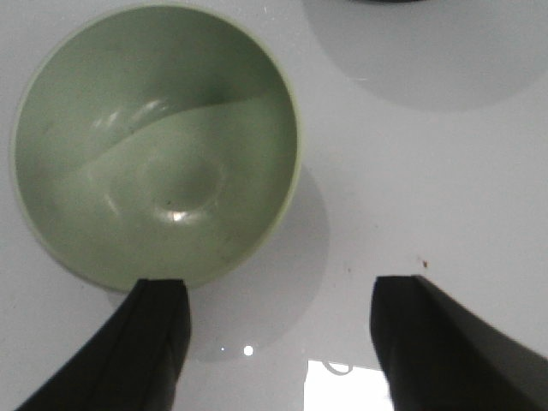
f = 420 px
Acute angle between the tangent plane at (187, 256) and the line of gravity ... 67°
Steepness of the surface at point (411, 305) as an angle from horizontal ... 58°
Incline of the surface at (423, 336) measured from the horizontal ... 56°
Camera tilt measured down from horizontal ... 82°
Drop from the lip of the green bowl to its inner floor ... 0.05 meters
